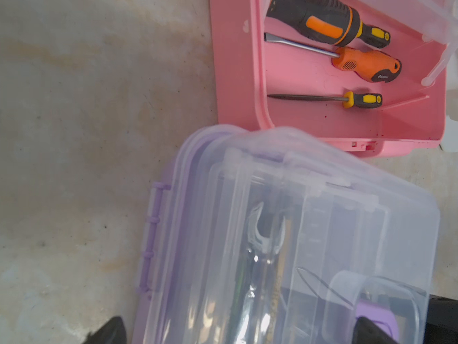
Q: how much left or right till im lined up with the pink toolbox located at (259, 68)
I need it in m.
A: 0.017 m right
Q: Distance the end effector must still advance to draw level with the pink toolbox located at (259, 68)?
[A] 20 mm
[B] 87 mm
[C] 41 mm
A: [B]
